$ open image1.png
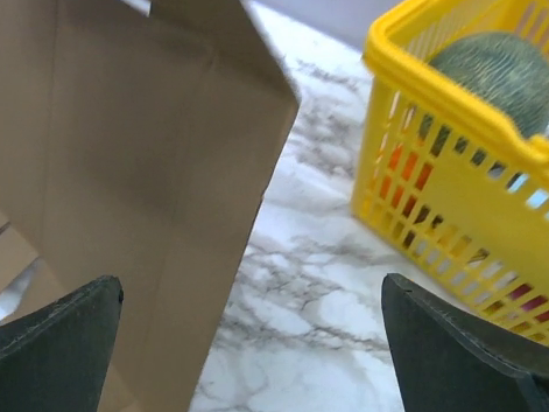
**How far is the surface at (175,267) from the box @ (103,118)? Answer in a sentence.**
Measured in 3D, the distance from the surface at (175,267) to the box @ (103,118) is 0.109 m.

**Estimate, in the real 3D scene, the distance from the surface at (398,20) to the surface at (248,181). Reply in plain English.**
Straight-line distance, the surface at (398,20) to the surface at (248,181): 0.218 m.

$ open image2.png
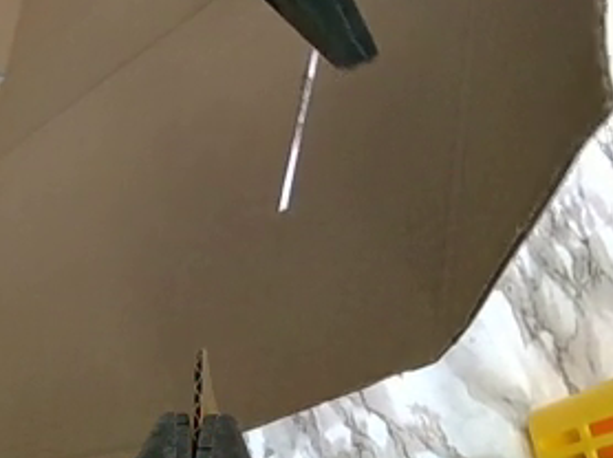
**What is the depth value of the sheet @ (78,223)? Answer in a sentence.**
Relative to the camera, the sheet @ (78,223) sits at a depth of 0.310 m.

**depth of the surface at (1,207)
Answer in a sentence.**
The surface at (1,207) is at a depth of 0.396 m.

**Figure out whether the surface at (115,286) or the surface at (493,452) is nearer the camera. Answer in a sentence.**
Checking the surface at (493,452) against the surface at (115,286), the one with less depth is the surface at (115,286).

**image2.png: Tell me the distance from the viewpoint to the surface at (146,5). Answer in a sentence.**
Looking through the camera, the surface at (146,5) is about 0.341 m away.

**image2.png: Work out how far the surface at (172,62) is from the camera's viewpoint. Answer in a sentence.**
From the lens, the surface at (172,62) is about 0.301 m away.

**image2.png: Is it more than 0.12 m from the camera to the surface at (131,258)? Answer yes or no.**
yes

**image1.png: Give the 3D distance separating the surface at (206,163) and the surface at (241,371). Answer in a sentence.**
The distance separating the surface at (206,163) and the surface at (241,371) is roughly 0.276 m.

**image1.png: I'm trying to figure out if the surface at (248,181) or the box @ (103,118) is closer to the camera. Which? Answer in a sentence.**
Comparing the surface at (248,181) with the box @ (103,118), the nearer to the camera is the surface at (248,181).

